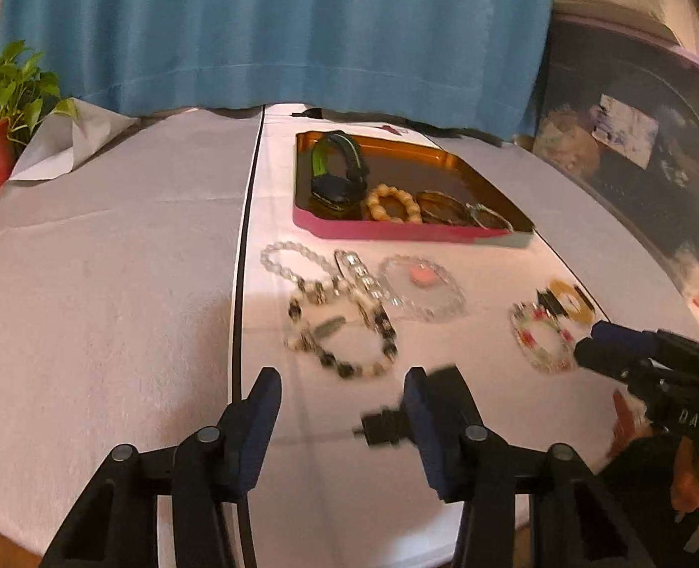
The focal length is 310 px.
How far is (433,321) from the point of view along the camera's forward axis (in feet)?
0.628

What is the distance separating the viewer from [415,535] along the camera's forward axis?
96 mm

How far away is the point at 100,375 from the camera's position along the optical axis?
125 mm

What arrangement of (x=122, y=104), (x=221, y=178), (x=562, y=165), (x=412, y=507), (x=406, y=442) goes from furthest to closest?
(x=562, y=165) → (x=122, y=104) → (x=221, y=178) → (x=406, y=442) → (x=412, y=507)

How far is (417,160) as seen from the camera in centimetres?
44.0

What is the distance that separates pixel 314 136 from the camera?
16.47 inches

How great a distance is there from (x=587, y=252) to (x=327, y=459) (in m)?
0.397

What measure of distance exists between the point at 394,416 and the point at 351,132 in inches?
19.67

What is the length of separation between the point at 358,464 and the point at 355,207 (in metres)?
0.223

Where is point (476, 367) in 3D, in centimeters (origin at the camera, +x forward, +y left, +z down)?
(16.8, -7.6, 4.9)

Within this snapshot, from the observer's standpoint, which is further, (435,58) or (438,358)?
(435,58)

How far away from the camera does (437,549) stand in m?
0.091

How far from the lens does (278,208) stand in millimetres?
270

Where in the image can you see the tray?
[411, 230]

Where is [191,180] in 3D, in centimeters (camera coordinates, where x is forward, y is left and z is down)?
(30.1, 17.7, -11.9)

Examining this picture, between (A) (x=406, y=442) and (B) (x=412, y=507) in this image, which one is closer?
(B) (x=412, y=507)

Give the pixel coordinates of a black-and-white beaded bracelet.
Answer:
(341, 335)

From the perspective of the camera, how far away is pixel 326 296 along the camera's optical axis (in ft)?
0.641

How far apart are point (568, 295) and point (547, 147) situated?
0.623 m

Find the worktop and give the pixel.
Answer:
[96,280]
